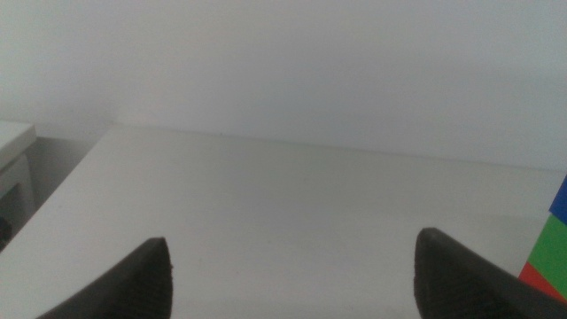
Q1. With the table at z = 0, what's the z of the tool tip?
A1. Approximately 7.1 inches.

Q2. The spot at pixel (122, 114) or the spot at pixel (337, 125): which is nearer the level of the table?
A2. The spot at pixel (122, 114).

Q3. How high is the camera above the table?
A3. Approximately 10.2 inches.

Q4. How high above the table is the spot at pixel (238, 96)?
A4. Approximately 2.7 inches.

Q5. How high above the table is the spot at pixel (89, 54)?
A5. Approximately 4.1 inches.

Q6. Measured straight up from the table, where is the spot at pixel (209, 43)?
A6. Approximately 5.6 inches.

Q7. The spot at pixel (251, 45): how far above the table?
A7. Approximately 5.8 inches.

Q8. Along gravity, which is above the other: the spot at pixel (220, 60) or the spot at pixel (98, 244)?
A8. The spot at pixel (220, 60).

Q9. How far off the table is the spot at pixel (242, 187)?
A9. Approximately 0.0 inches.

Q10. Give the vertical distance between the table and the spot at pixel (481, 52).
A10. Approximately 7.2 inches.

